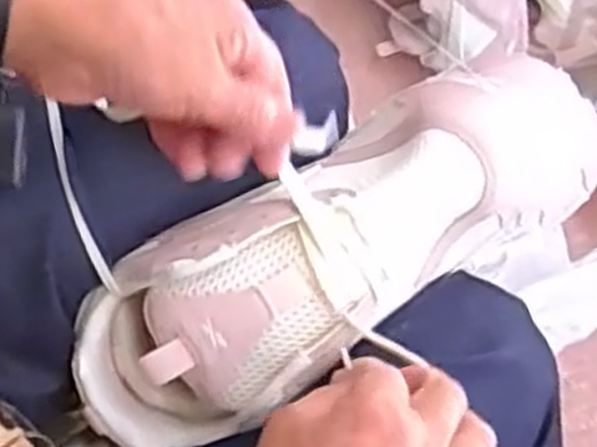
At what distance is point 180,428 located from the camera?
46.4 cm

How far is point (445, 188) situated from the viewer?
1.490 feet

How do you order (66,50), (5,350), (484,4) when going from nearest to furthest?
(66,50), (5,350), (484,4)

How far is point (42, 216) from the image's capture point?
42.7cm

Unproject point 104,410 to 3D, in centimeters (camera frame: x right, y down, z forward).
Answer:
(-9.3, 8.9, 44.6)

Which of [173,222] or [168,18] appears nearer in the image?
[168,18]

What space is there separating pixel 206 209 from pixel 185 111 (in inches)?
4.79

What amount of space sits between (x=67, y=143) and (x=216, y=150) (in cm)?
8.3

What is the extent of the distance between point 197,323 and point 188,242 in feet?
0.127

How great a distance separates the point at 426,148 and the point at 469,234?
5.7 centimetres

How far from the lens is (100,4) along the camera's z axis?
0.317 m

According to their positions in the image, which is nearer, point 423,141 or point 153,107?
point 153,107

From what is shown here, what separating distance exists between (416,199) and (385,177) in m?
0.019

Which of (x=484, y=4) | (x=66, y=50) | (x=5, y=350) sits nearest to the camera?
(x=66, y=50)

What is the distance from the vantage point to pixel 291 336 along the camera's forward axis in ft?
1.428

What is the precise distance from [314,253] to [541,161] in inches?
5.24

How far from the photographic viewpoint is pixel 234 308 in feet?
1.420

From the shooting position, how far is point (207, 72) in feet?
1.125

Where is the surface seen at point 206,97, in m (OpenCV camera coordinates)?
(-0.034, -0.047, 0.347)

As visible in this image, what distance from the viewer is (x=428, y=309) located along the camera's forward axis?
0.469 metres

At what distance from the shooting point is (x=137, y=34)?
0.325 metres

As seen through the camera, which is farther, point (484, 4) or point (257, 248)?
point (484, 4)

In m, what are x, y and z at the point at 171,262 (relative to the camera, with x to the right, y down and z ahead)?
(-0.058, 0.018, 0.426)
